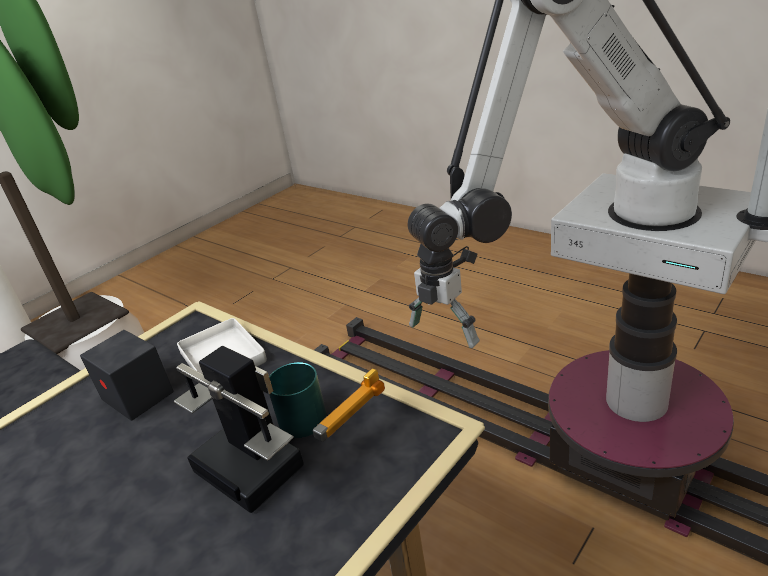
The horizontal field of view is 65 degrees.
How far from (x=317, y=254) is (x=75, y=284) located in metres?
1.304

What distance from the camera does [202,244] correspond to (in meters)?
3.587

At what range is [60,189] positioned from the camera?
1.842m

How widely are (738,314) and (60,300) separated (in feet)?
8.500

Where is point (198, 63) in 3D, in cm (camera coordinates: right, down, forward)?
(-107.5, -130.1, 347.0)

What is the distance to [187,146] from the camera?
11.622ft

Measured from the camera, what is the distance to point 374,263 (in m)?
3.096

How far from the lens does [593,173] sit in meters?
2.803

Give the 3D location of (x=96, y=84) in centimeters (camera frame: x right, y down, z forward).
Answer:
(-147.0, -104.0, 306.1)

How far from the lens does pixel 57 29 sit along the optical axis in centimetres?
286.4

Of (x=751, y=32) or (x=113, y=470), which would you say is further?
(x=751, y=32)

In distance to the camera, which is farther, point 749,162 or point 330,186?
point 330,186

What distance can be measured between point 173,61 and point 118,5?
0.386 metres

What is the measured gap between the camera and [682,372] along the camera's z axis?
1740 mm

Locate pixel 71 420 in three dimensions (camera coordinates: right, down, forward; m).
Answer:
(-0.627, 0.266, 1.202)

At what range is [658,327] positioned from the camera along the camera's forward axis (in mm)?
1467

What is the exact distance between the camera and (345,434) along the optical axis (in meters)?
1.065

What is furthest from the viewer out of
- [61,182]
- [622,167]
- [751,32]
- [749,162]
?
[749,162]

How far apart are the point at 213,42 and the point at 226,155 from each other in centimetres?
65.8

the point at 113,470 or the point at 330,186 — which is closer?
the point at 113,470

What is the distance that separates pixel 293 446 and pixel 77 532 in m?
0.365

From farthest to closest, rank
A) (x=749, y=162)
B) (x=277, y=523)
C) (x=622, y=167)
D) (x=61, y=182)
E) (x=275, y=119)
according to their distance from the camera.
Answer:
1. (x=275, y=119)
2. (x=749, y=162)
3. (x=61, y=182)
4. (x=622, y=167)
5. (x=277, y=523)

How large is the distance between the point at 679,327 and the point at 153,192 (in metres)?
2.805
